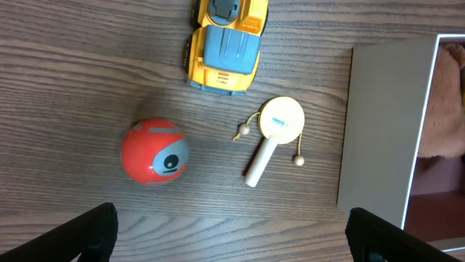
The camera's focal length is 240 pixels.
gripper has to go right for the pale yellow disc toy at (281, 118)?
Yes

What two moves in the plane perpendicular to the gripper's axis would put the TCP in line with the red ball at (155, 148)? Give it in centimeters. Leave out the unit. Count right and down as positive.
-6.0, 2.1

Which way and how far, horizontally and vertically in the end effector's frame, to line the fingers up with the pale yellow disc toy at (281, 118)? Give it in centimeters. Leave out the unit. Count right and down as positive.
5.0, 2.5

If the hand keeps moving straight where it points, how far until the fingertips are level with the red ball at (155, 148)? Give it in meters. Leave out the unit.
0.090

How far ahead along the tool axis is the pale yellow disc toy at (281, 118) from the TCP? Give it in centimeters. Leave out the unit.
15.8

